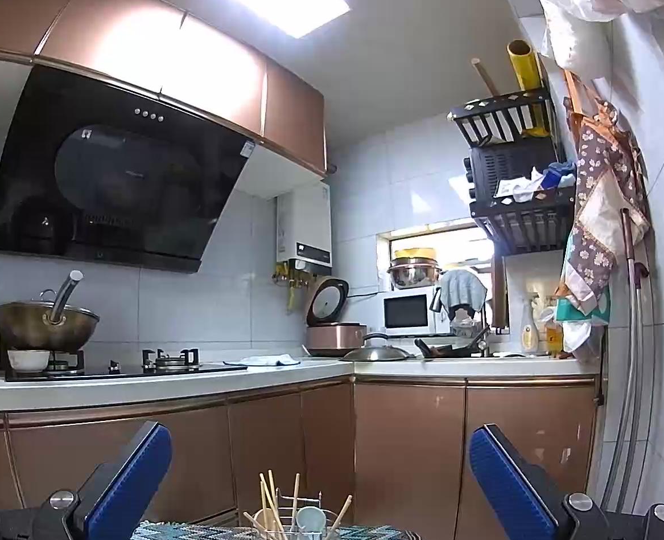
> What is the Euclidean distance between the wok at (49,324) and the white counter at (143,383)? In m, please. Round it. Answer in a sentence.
From the wok at (49,324) to the white counter at (143,383) it is 0.3 m.
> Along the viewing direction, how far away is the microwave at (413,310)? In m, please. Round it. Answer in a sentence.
From where the picture was taken, the microwave at (413,310) is about 1.8 m away.
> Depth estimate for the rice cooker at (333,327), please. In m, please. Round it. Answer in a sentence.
By my estimate, the rice cooker at (333,327) is 1.7 m from the camera.
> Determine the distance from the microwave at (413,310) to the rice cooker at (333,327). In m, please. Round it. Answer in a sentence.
Going straight from the microwave at (413,310) to the rice cooker at (333,327) covers 0.4 m.
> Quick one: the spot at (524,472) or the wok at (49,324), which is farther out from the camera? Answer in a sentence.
Of the wok at (49,324) and the spot at (524,472), the one sitting further away is the wok at (49,324).
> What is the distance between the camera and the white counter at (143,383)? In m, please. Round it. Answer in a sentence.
Measured from the camera, the white counter at (143,383) is 0.7 m away.
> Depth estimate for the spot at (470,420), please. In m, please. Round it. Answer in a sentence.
The camera sees the spot at (470,420) at a depth of 1.0 m.
